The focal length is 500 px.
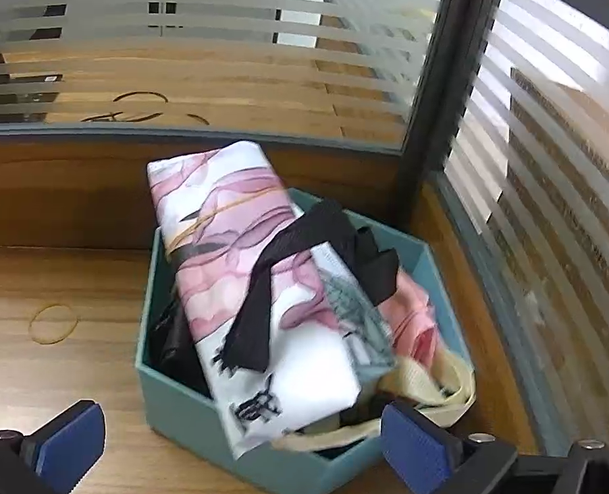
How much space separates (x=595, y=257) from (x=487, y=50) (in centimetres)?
20.1

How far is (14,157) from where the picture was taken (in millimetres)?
417

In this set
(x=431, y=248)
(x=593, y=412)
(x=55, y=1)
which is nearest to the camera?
(x=593, y=412)

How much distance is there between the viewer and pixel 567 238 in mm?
283

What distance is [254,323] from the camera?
268mm

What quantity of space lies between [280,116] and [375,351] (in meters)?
0.24

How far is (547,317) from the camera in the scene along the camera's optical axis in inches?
11.79

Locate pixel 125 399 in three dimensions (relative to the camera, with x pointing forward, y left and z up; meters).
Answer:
(0.390, 0.150, -0.128)

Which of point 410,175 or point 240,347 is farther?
point 410,175

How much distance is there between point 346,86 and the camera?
1.421ft

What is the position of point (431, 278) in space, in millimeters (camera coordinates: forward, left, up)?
(431, -112, -26)

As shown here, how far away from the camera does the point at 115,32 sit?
14.45 inches

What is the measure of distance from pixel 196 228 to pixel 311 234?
80mm

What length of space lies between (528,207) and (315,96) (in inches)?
8.25

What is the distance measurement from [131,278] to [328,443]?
29.9cm

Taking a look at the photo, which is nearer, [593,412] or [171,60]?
[593,412]

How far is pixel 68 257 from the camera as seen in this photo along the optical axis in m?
0.49

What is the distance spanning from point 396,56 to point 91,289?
0.37 meters

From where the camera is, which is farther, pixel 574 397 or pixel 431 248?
pixel 431 248

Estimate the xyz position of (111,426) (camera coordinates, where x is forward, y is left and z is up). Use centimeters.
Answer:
(36.9, 15.6, -14.6)

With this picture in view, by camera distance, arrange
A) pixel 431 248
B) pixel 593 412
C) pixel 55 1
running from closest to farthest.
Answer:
pixel 593 412 < pixel 55 1 < pixel 431 248

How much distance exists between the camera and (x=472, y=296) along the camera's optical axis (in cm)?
37.6

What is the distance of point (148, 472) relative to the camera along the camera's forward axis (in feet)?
1.14
